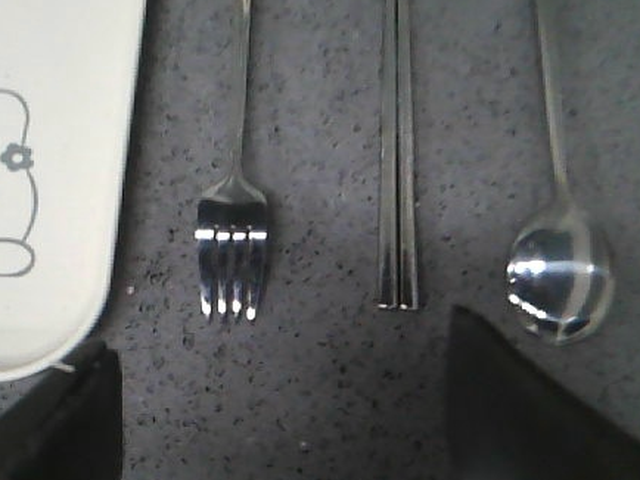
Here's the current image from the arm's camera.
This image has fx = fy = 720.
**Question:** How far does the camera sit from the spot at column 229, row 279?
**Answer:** 9.8 inches

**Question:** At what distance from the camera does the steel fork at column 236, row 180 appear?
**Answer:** 10.1 inches

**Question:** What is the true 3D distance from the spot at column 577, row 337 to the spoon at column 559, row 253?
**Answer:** 1.1 inches

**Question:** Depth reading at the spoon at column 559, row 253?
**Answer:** 10.4 inches

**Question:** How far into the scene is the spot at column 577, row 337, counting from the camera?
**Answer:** 10.1 inches

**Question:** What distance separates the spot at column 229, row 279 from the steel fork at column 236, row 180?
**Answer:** 1.4 inches

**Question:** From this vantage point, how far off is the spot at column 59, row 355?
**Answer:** 9.2 inches

